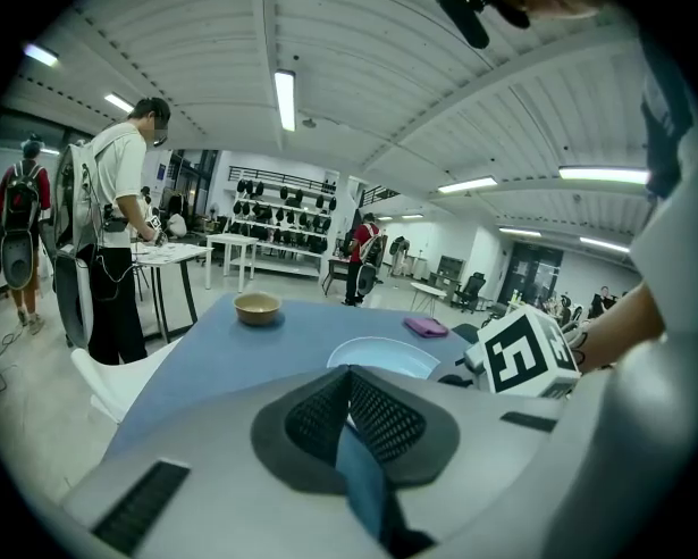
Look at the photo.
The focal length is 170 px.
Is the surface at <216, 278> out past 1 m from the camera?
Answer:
Yes
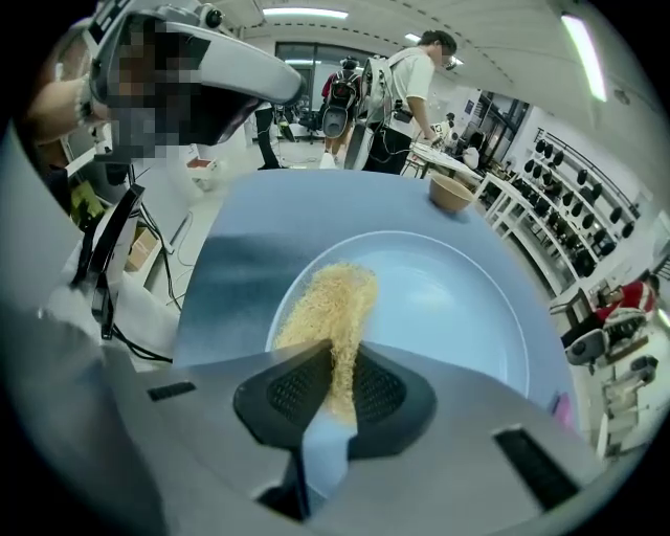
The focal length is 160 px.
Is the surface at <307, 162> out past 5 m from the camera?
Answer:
No
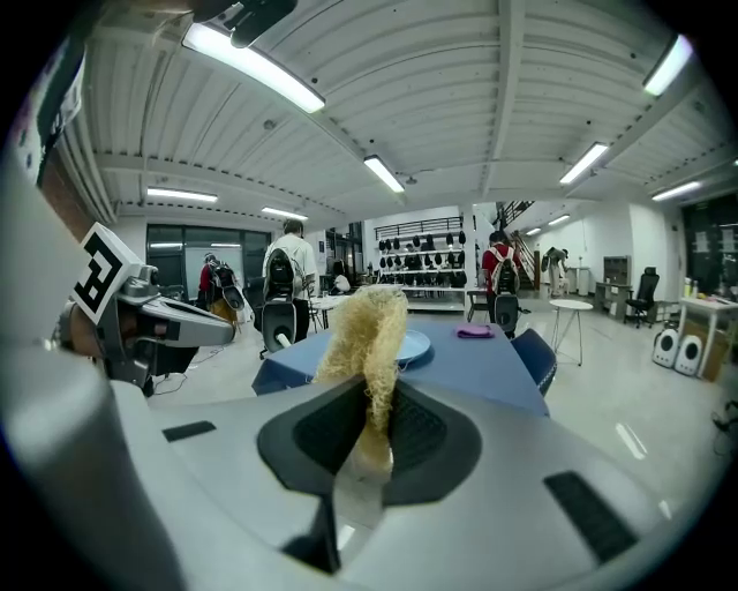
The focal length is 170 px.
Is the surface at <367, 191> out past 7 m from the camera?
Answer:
No
